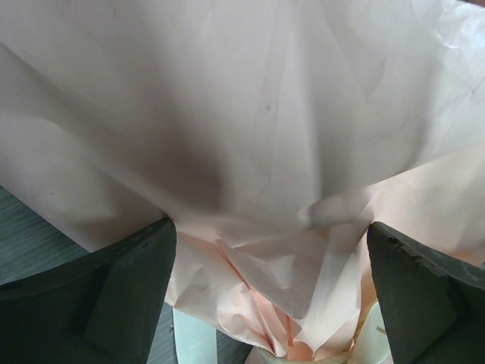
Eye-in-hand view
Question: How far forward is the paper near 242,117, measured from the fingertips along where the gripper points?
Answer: approximately 20 mm

